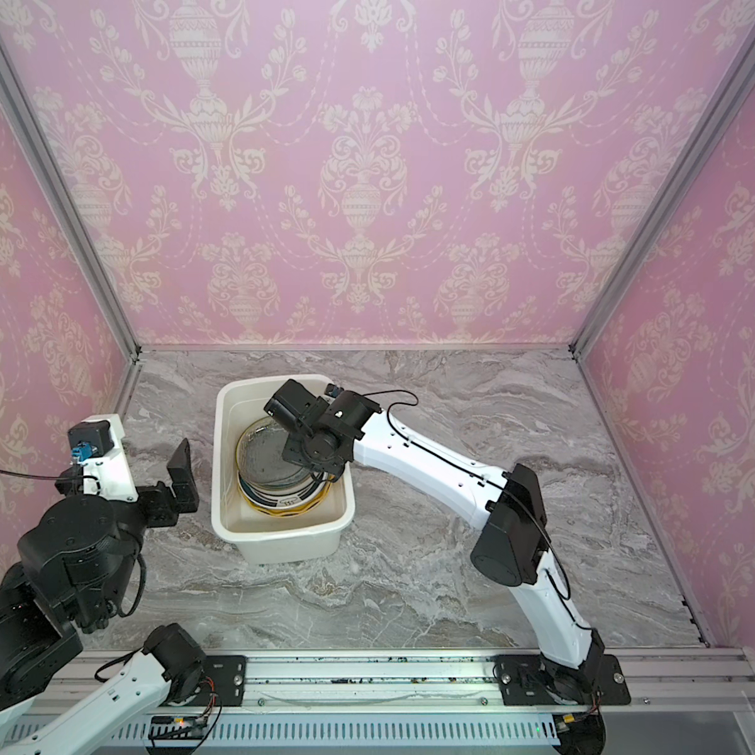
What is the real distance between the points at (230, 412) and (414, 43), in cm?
71.7
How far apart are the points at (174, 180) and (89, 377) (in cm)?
48.0
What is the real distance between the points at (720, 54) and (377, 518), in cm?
97.9
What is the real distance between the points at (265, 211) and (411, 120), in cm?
33.3
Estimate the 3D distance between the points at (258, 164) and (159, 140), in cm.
18.4
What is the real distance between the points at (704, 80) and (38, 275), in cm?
124.1
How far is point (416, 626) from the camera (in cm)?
80.9
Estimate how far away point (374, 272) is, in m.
1.099
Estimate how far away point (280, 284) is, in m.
1.119
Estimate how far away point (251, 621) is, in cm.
81.7
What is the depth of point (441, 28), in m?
0.741
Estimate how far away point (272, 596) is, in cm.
84.1
